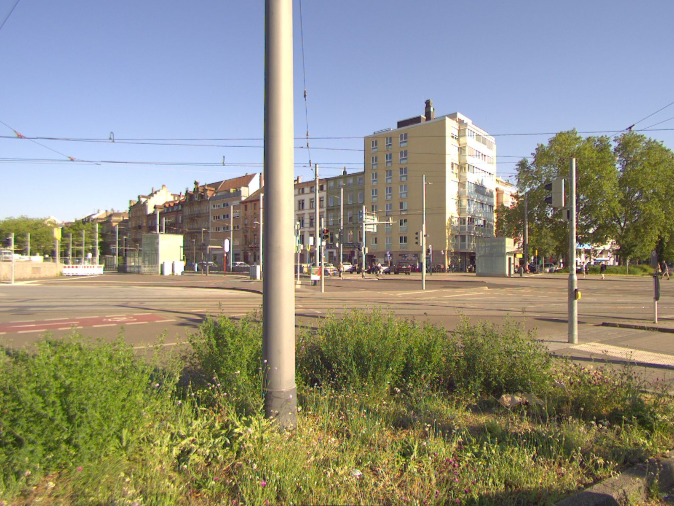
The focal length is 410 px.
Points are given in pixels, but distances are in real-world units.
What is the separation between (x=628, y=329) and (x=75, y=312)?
14163mm

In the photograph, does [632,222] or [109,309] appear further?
[632,222]

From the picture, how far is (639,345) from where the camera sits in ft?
24.6

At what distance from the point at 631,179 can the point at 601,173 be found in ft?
19.1

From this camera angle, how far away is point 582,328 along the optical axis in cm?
941

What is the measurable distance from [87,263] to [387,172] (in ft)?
154

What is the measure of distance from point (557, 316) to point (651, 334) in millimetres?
2807

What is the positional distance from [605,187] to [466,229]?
19.2 metres

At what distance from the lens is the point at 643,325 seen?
9.66m

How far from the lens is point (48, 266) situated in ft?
125

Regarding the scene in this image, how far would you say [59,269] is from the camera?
39712mm

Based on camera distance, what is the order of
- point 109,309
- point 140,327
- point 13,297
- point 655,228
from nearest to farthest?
point 140,327
point 109,309
point 13,297
point 655,228

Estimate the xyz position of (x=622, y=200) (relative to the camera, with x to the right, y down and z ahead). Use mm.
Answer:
(45262, -8066, 65805)

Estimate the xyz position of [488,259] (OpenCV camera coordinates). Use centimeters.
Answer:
(1718, 71, 4705)

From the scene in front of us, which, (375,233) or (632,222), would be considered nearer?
(632,222)

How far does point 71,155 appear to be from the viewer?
56.2 feet

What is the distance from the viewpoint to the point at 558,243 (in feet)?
232

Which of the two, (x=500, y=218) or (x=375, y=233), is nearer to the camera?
(x=500, y=218)

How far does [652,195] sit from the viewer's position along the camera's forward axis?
5784 centimetres

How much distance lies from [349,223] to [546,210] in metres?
31.8

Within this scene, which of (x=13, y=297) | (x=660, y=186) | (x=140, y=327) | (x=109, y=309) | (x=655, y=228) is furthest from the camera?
(x=655, y=228)

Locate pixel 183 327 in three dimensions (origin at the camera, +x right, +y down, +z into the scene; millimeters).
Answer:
(-3449, 1592, 9284)

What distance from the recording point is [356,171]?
74.4 metres
